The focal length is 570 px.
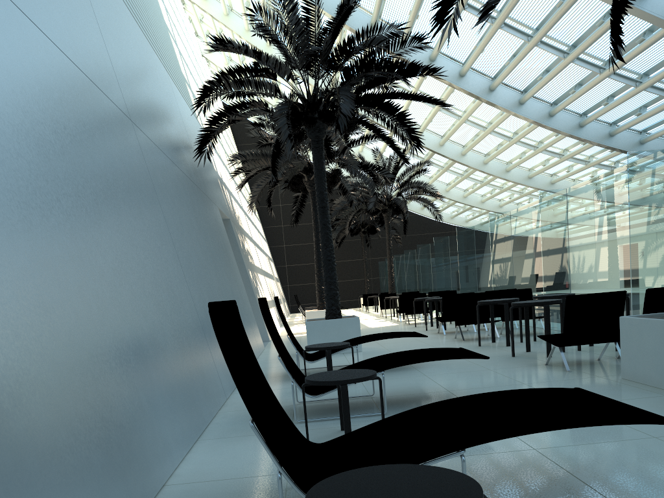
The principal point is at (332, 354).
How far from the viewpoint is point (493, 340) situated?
10.1 m

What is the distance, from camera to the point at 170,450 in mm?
4012

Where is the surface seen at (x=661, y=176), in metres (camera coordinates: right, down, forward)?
(4.39, -2.37, 7.52)

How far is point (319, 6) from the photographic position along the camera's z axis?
9.45 m

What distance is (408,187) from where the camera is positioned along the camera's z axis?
23.8m

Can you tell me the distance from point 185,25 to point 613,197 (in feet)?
62.5

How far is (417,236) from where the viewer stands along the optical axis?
1390 inches

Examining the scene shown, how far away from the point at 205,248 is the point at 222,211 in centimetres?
490

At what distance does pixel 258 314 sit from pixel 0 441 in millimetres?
12672

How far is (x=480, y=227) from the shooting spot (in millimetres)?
15360

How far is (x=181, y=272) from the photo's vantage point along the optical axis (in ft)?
20.8

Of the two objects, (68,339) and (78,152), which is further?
(78,152)

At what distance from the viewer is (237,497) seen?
3324 mm

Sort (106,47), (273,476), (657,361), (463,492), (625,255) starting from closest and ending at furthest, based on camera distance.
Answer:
(463,492)
(273,476)
(657,361)
(106,47)
(625,255)

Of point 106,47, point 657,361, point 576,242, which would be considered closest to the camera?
point 657,361

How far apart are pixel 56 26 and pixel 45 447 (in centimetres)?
381

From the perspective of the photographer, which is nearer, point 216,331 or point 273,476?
point 216,331

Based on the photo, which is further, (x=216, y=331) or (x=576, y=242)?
(x=576, y=242)

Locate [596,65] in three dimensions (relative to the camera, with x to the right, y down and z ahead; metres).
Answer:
(6.33, -6.91, 13.54)

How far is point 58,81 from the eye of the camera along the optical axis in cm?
412

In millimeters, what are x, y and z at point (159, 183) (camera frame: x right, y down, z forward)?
(-2041, -2020, 6704)

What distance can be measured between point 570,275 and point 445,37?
8.12 metres

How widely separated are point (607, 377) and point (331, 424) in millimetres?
3154
